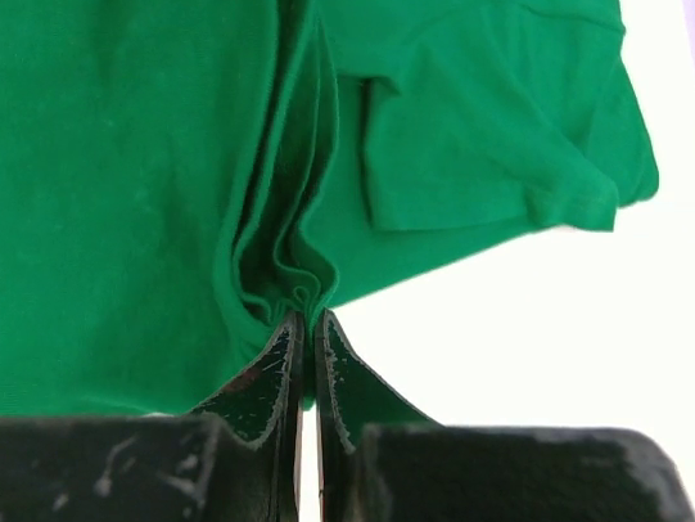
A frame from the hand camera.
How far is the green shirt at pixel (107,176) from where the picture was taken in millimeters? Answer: 174
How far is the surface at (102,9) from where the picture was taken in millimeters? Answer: 168
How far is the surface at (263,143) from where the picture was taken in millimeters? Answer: 185
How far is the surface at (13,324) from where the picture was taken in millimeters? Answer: 166
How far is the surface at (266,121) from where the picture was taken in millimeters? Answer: 184
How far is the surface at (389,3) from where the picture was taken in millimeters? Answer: 229
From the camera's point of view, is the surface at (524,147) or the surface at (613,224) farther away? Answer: surface at (613,224)
